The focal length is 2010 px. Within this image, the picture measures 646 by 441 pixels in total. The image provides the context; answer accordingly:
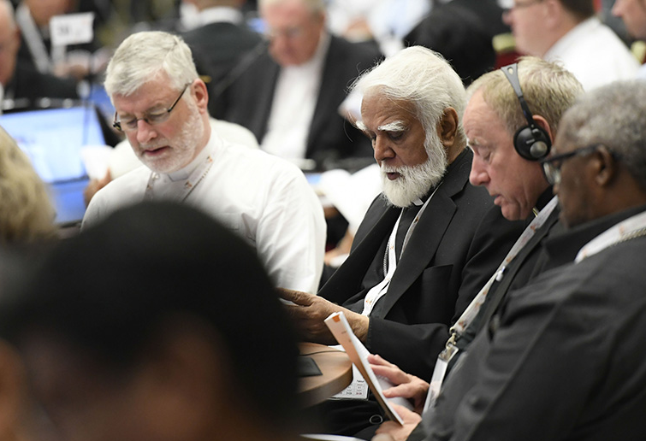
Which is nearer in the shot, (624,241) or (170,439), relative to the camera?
(170,439)

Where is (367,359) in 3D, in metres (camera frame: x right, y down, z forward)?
(0.11, 0.34, 4.99)

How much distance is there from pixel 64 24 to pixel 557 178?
6.76m

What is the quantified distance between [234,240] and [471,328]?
3283mm

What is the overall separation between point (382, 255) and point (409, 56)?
0.66m

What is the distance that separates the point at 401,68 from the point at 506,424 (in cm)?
240

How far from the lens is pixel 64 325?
1.91 meters

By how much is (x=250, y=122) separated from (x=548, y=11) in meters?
2.43

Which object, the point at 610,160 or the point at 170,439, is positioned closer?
the point at 170,439

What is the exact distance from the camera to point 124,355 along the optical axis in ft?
6.17

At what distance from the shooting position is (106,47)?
749 inches

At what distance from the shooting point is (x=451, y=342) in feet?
17.4

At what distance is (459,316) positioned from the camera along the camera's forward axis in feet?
18.6

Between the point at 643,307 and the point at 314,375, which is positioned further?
the point at 314,375

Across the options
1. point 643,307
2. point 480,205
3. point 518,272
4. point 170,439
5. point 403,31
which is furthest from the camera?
point 403,31

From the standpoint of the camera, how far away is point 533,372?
12.6 feet

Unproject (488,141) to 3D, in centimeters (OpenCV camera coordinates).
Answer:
(43, -21, 526)

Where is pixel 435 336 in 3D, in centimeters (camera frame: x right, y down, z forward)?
(31, 32, 557)

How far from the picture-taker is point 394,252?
623 centimetres

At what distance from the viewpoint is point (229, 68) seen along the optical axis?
12793 millimetres

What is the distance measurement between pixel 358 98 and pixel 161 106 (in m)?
2.72

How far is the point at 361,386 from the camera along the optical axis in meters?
5.75

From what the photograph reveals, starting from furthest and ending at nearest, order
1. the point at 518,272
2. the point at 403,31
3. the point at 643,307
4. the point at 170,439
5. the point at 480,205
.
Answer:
1. the point at 403,31
2. the point at 480,205
3. the point at 518,272
4. the point at 643,307
5. the point at 170,439
